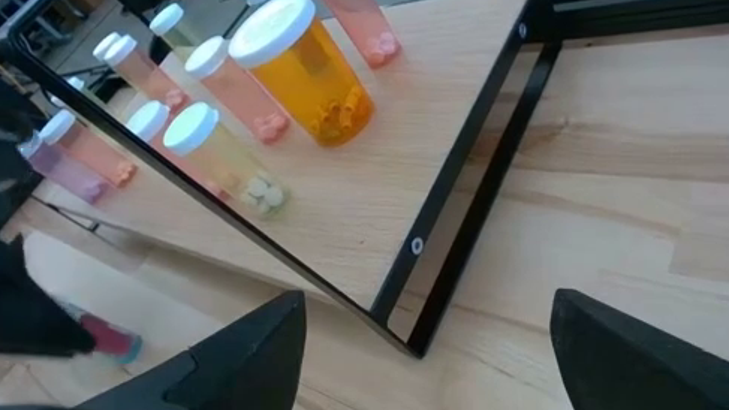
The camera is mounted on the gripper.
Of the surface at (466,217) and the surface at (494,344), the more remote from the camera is the surface at (466,217).
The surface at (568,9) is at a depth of 27 centimeters.
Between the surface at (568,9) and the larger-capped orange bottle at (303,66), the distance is 16 centimeters.
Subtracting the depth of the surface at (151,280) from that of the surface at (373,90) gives -9 centimeters.
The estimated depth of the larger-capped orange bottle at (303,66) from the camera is 21 centimeters.
